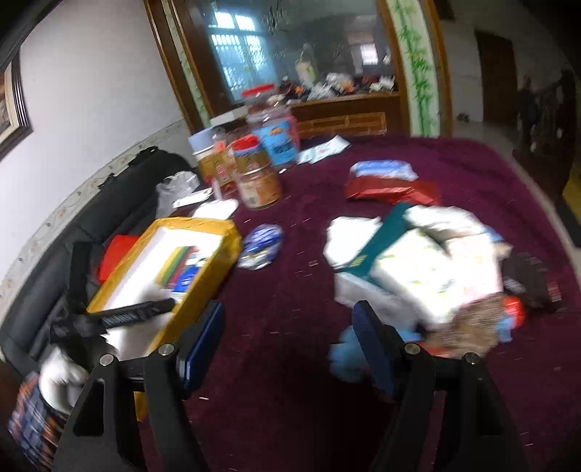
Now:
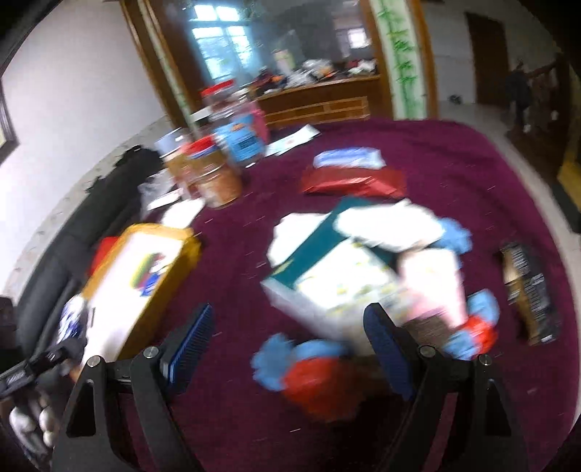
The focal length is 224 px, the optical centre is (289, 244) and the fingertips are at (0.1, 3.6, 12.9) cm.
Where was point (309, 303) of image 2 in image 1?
[391, 282]
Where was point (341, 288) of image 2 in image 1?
[417, 267]
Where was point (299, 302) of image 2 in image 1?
[379, 286]
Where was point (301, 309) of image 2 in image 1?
[381, 293]
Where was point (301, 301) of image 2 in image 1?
[382, 284]
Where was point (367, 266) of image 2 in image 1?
[432, 250]
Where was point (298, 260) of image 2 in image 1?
[370, 254]
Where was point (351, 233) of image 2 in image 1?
[421, 223]
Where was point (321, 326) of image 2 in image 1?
[400, 306]
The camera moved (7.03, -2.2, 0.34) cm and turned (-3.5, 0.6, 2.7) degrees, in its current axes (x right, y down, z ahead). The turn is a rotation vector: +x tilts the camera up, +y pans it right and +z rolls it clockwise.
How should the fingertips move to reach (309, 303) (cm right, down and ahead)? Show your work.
Match in image 1: (391, 282)
Lens distortion: too large to triangulate
Depth ≈ 14.8 cm
Right of the camera = (x − centre x) × depth / focal length = (309 − 289) × 14.8 / 224 = 1.3 cm
Down from the camera = (y − centre y) × depth / focal length = (303 − 244) × 14.8 / 224 = 3.9 cm
Offset = (right, down, depth) − fingertips = (1.3, 3.9, 14.8) − (0.1, 3.6, 12.9) = (1.2, 0.3, 1.9) cm
Would the fingertips close on that exact spot? no
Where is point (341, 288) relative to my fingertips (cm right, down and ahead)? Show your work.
Match in image 1: (417, 267)
Lens distortion: too large to triangulate
Depth ≈ 14.2 cm
Right of the camera ≈ 3.4 cm
Down from the camera ≈ 2.9 cm
Offset = (right, down, depth) − fingertips = (3.4, 2.9, 14.2) − (0.1, 3.6, 12.9) = (3.3, -0.7, 1.3) cm
Would the fingertips close on that exact spot? maybe
